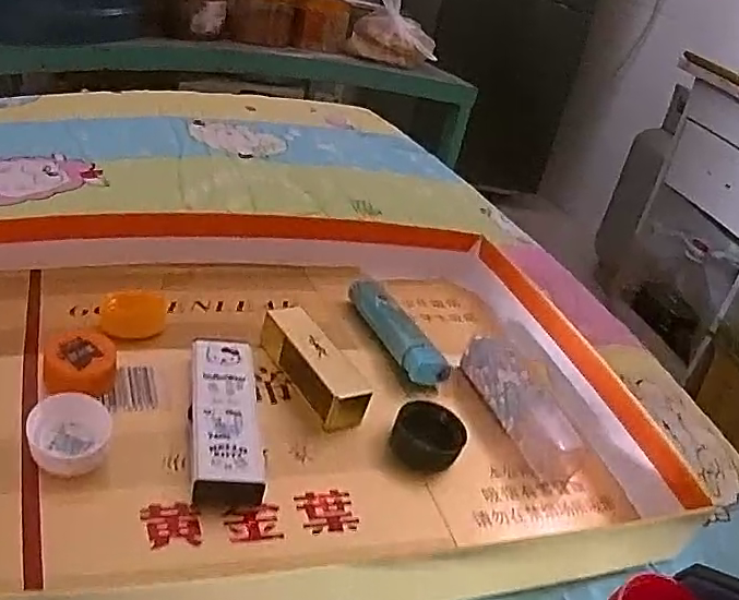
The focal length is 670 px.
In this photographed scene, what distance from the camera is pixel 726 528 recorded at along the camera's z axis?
295 mm

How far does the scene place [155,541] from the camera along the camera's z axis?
0.648 ft

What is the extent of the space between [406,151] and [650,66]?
5.974ft

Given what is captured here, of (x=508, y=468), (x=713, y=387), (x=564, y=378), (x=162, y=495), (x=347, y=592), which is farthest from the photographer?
(x=713, y=387)

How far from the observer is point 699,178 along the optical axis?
139.4 cm

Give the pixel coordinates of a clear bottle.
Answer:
(524, 410)

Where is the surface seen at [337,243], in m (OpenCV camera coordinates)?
(-0.017, -0.033, 0.387)

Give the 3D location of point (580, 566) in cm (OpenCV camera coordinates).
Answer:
(8.1, 9.3, 22.7)

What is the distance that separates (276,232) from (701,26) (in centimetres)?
213.1

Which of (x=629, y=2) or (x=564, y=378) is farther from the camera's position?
(x=629, y=2)

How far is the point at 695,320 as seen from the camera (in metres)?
1.487

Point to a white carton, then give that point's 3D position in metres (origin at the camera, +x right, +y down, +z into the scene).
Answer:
(226, 426), at (-0.051, 0.045, 0.234)

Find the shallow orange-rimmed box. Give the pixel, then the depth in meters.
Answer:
(300, 590), 0.171 meters

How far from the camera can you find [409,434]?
261mm

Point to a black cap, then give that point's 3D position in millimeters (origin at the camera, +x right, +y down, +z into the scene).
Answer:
(429,434), at (25, 54, 271)

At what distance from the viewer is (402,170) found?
0.619m

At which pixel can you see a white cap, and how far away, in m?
(70, 434), 0.216 m

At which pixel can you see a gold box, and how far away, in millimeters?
(319, 367), 269 millimeters

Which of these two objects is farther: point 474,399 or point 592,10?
point 592,10

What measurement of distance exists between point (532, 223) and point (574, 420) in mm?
2043

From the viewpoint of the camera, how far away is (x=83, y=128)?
1.841 feet

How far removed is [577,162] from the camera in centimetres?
238.3

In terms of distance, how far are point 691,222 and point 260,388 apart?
1503 millimetres
